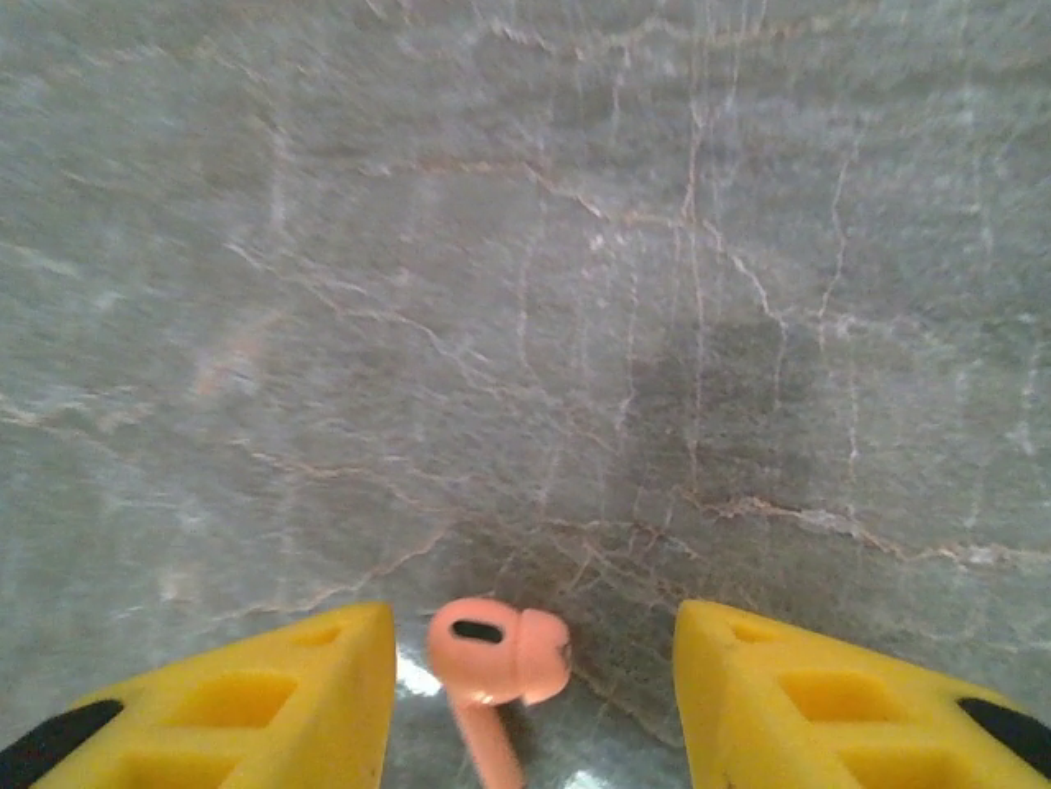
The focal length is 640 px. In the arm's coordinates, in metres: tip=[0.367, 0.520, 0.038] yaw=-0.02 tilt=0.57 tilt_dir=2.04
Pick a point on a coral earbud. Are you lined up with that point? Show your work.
Coral earbud: pixel (496, 638)
Going straight down, the gripper lands at: (545, 618)
Offset right in the picture ≈ -0.007 m
Offset up in the picture ≈ -0.003 m
Picture right, in the arm's axes = (cos(yaw), sin(yaw)) = (cos(-0.02), sin(-0.02)) = (1.000, -0.020)
Picture up, in the arm's axes = (-sin(yaw), cos(yaw)) = (0.020, 1.000)
Move = offset right · picture right + offset up · picture up = -0.007 · (1.000, -0.020) + (-0.003) · (0.020, 1.000) = (-0.007, -0.003) m
Target = tip + move = (0.367, 0.520) + (-0.007, -0.003) = (0.360, 0.517) m
Distance to move = √((-0.007)² + (-0.003)²) = 0.008 m
Lined up (within 0.02 m)? 0.008 < 0.02, so yes
